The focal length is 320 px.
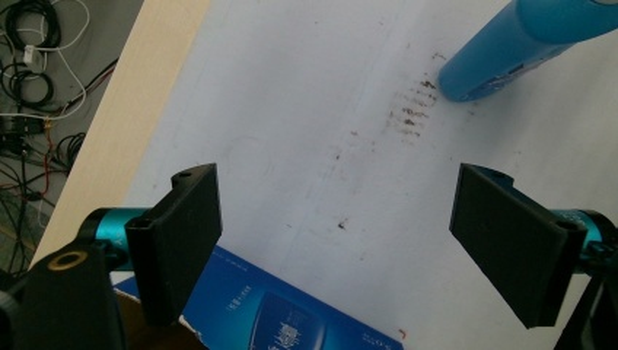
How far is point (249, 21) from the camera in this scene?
36.2 cm

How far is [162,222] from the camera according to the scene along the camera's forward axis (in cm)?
7.1

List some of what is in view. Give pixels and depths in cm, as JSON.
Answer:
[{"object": "box", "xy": [292, 312], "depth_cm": 29.8}]

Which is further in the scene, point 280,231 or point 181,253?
point 280,231

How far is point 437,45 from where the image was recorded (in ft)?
1.126

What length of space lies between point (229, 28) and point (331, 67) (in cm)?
12.8

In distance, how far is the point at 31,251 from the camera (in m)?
1.180

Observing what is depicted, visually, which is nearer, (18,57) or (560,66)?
(560,66)

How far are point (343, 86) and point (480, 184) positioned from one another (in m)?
0.278

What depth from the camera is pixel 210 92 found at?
36.7 cm

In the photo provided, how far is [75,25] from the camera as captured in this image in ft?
3.853

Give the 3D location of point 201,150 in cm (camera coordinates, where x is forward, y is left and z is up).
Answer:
(36.9, 12.5, 2.8)

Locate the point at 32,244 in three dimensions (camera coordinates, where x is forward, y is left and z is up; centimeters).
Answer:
(117.9, 103.8, -25.9)

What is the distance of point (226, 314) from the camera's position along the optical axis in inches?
9.79

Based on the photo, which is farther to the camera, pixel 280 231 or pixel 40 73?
pixel 40 73

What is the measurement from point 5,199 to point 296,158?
1396mm

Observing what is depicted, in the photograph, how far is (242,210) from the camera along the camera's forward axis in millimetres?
364

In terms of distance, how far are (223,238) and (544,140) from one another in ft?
1.206
